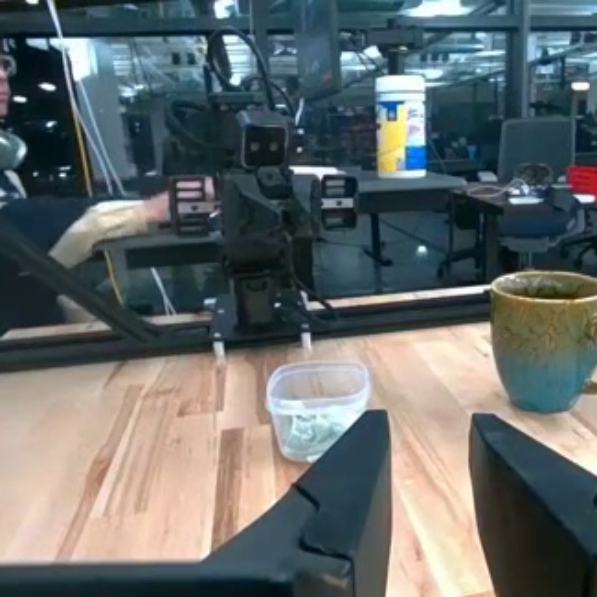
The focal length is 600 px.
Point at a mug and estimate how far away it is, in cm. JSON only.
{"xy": [548, 304], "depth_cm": 48.8}
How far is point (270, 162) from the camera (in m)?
0.58
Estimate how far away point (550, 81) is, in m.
3.67
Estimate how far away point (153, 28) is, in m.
3.35
